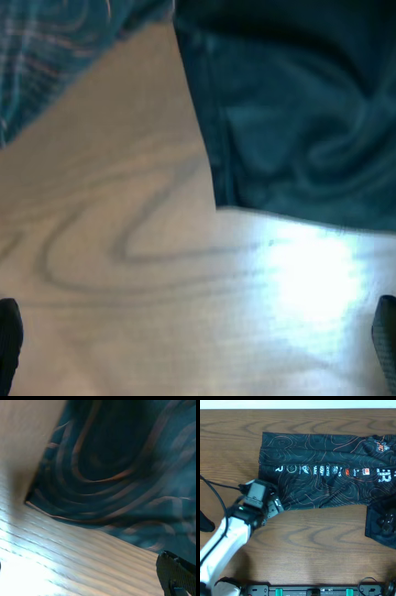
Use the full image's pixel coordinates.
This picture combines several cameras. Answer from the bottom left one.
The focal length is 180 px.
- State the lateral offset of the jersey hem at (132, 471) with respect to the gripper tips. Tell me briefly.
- Taken left-right from the claw, the jersey hem at (132, 471) is located 5.0cm right.
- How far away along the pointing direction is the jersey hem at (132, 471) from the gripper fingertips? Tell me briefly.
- The along-axis distance from the fingertips to the jersey hem at (132, 471) works out to 8.8cm.
